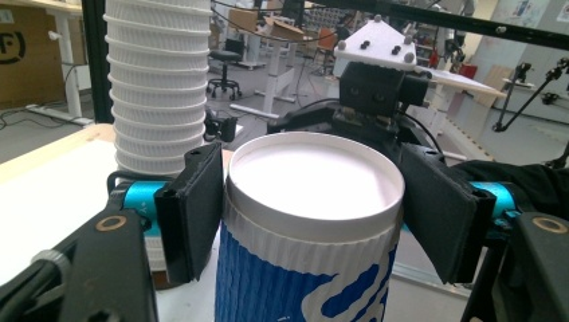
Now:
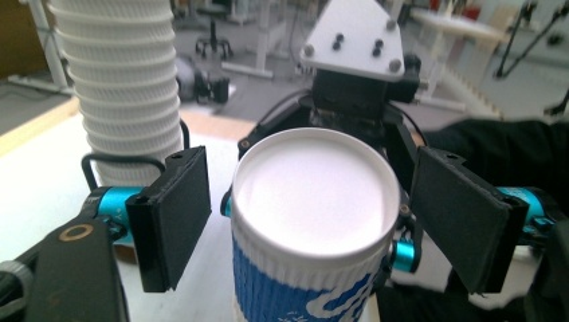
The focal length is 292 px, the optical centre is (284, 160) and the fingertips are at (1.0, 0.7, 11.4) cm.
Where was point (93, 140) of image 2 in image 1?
[121, 158]
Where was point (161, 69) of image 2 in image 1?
[194, 96]
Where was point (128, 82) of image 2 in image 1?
[164, 106]
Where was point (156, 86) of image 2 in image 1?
[188, 112]
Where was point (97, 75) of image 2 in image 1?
[137, 98]
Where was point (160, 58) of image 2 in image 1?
[195, 87]
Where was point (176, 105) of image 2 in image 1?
[202, 131]
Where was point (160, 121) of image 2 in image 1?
[186, 144]
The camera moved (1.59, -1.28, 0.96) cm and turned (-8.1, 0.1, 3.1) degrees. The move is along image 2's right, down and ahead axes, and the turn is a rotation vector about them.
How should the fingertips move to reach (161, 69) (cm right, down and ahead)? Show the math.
In image 1: (194, 96)
Lens distortion: small
Corrected for the turn = (194, 96) rotated by (8.1, -0.1, -3.1) degrees = (185, 56)
Shift in x = 185 - 161 = 24 px
Pixels from centre = 185 - 284 = -99 px
Depth = (focal length * move right - pixels from centre * move ahead) / shift = (292 * 1.59 - (-99) * 0.96) / 24 = (464.28 - (-95.04)) / 24 = 559.32 / 24 = 23.3 cm
Right of the camera ~ -9.9 cm
Down from the camera ~ -7.4 cm
From the fingertips = (right, down, depth) - fingertips = (-9.9, -7.4, 23.3) - (1.0, 0.7, 11.4) = (-10.9, -8.1, 11.9) cm
Between the fingers? no
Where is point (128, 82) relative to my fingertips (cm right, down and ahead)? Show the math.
In image 1: (164, 106)
Lens distortion: small
Corrected for the turn = (164, 106) rotated by (8.1, -0.1, -3.1) degrees = (155, 69)
Shift in x = 155 - 128 = 27 px
Pixels from centre = 155 - 284 = -129 px
Depth = (focal length * move right - pixels from centre * move ahead) / shift = (292 * 1.59 - (-129) * 0.96) / 27 = (464.28 - (-123.84)) / 27 = 588.12 / 27 = 21.8 cm
Right of the camera ~ -11.8 cm
Down from the camera ~ -5.9 cm
From the fingertips = (right, down, depth) - fingertips = (-11.8, -5.9, 21.8) - (1.0, 0.7, 11.4) = (-12.8, -6.6, 10.4) cm
Between the fingers? no
